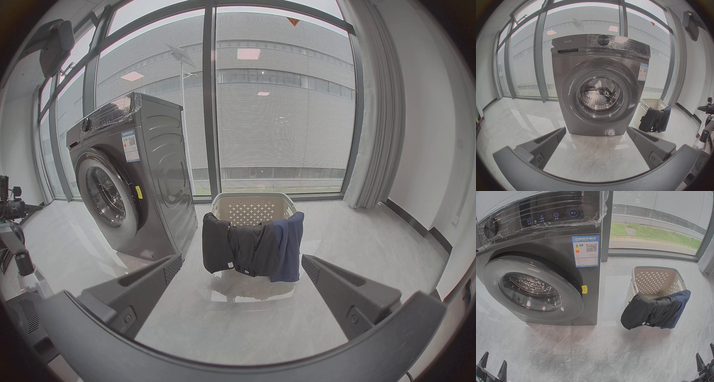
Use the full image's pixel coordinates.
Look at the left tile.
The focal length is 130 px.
(1) From where the camera sits, does the laundry basket at x=253, y=209 lie nearer than the clothes at x=253, y=247? Format: JSON
Solution: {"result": false}
(2) If you measured straight from the laundry basket at x=253, y=209 to the clothes at x=253, y=247 with a ruler, what would you get, in centimeters? Format: JSON
Solution: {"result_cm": 27.8}
(3) Which one is deeper in the image, pixel x=286, y=190 or pixel x=127, y=130? Format: JSON
Solution: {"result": "pixel x=286, y=190"}
(4) distance from camera to pixel x=281, y=230, in centimeters? Format: JSON
Solution: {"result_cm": 44.7}
(5) Which of these two is further from the camera: pixel x=276, y=240, pixel x=205, y=182? Format: JSON
Solution: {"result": "pixel x=205, y=182"}
(6) Give me the depth of pixel x=123, y=169. Give it in centimeters. Format: JSON
Solution: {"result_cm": 38.0}
